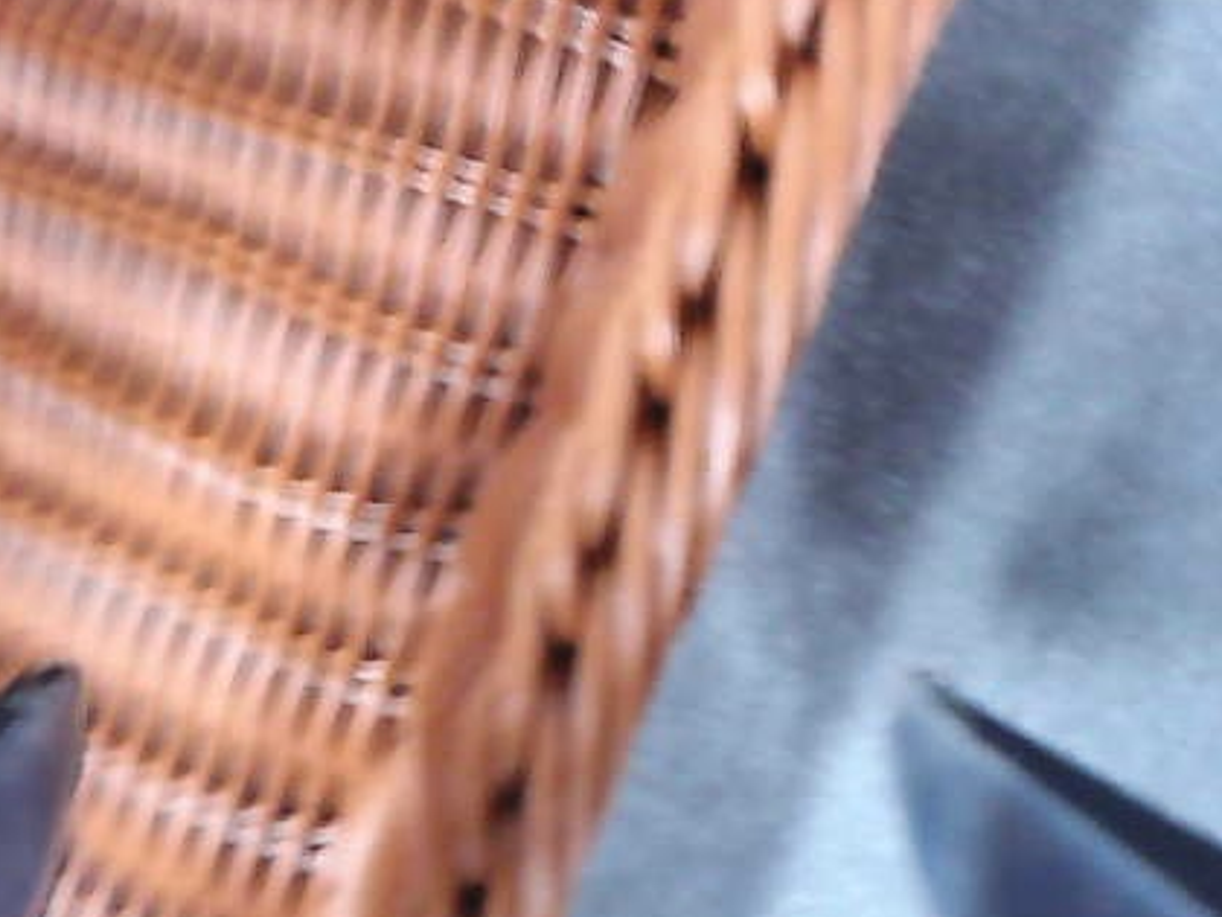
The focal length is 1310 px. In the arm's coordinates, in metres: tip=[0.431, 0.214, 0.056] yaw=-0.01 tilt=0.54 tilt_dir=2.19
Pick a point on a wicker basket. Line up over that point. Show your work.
Wicker basket: at (213, 228)
Going straight down, the gripper lands at: (510, 697)
Offset right in the image ≈ -0.052 m
Offset up in the image ≈ 0.056 m
Image right, in the arm's axes = (cos(yaw), sin(yaw)) = (cos(-0.01), sin(-0.01)) = (1.000, -0.010)
Image up, in the arm's axes = (-sin(yaw), cos(yaw)) = (0.010, 1.000)
Move = offset right × image right + offset up × image up = -0.052 × (1.000, -0.010) + 0.056 × (0.010, 1.000) = (-0.051, 0.057) m
Goal = tip + move = (0.431, 0.214) + (-0.051, 0.057) = (0.380, 0.271) m
Length of the move = √((-0.051)² + 0.057²) = 0.076 m
Lined up already (within 0.02 m)? 0.076 ≥ 0.02, so no
